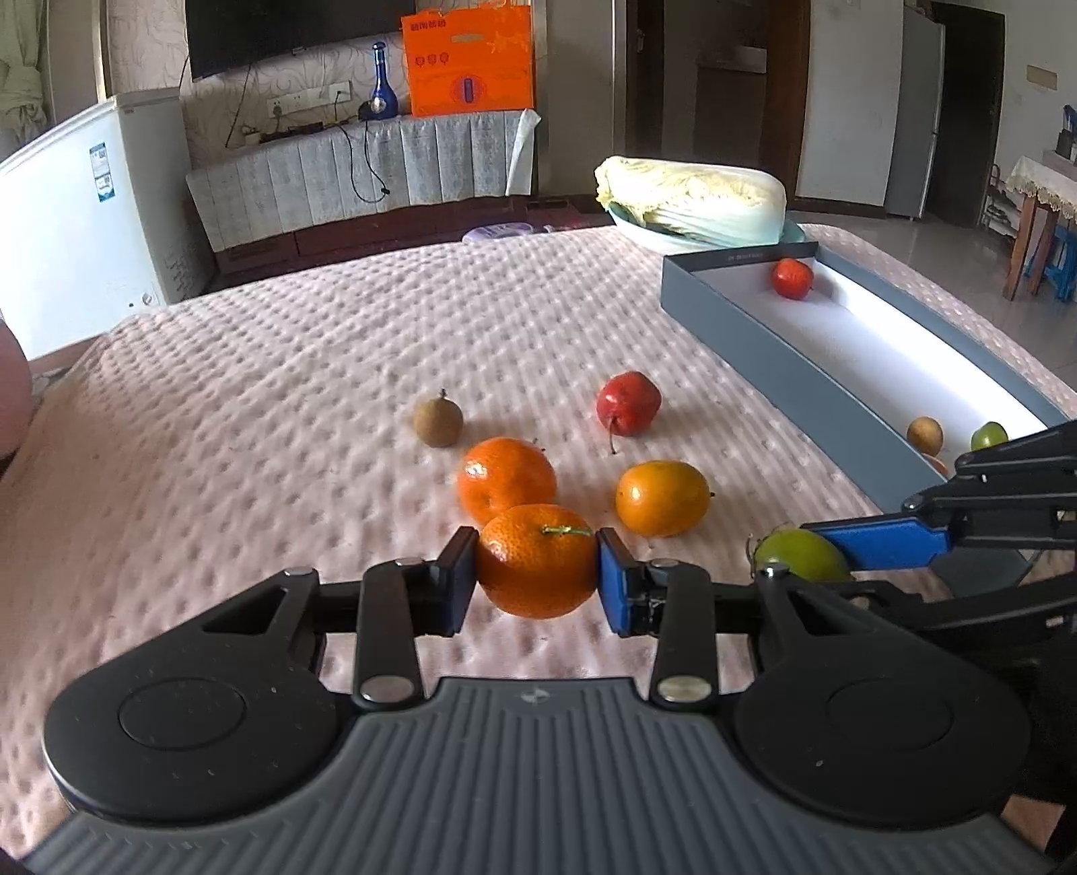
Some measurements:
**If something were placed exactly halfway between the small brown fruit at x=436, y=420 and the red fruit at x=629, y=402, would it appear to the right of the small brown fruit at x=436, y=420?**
Yes.

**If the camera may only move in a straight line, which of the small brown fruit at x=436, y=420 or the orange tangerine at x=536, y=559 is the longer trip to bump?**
The small brown fruit.

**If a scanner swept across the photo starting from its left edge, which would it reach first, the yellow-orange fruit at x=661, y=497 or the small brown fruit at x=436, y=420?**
The small brown fruit.

